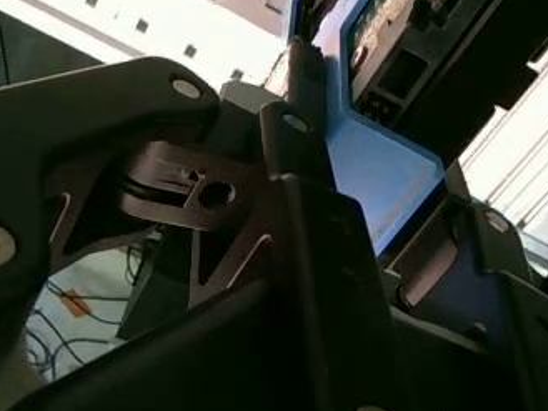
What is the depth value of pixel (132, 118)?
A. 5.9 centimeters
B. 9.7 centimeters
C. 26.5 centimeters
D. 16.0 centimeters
B
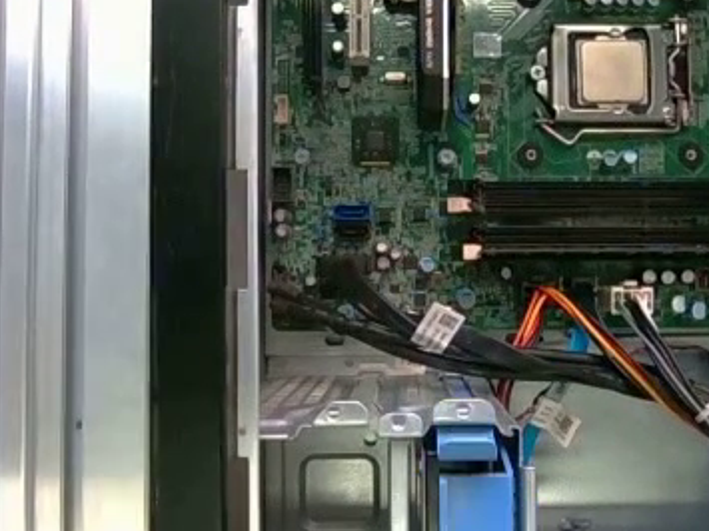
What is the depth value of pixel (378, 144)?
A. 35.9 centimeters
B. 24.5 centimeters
A
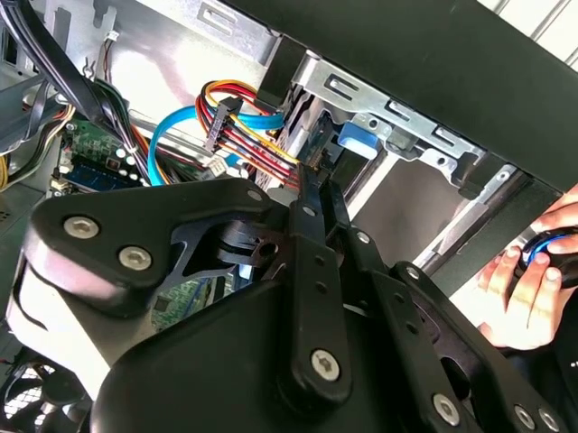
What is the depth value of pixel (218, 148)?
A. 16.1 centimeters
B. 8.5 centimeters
A
